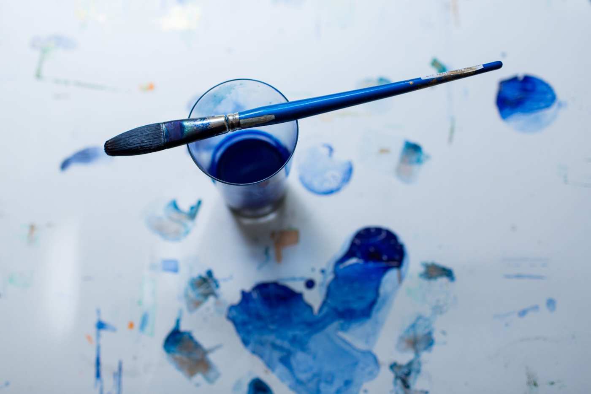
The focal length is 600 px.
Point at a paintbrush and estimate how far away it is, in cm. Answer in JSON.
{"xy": [270, 114], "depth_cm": 36.4}
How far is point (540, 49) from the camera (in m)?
0.499
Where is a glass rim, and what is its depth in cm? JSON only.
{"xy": [262, 179], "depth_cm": 39.7}
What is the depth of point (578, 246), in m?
0.476
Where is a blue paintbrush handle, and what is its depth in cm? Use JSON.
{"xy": [351, 97], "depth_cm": 36.3}
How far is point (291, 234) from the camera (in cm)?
48.2
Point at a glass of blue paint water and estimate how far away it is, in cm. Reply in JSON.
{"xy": [245, 149], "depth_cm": 44.9}
